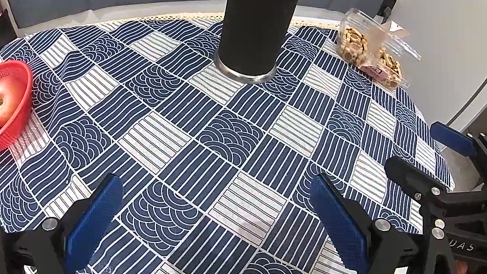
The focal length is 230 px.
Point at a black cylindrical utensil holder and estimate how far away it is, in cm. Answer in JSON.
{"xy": [255, 31], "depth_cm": 32.2}
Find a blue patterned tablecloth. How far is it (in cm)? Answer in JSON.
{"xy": [201, 152], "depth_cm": 30.4}
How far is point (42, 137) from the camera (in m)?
0.275
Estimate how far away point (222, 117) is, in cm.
34.3
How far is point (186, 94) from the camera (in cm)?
36.1
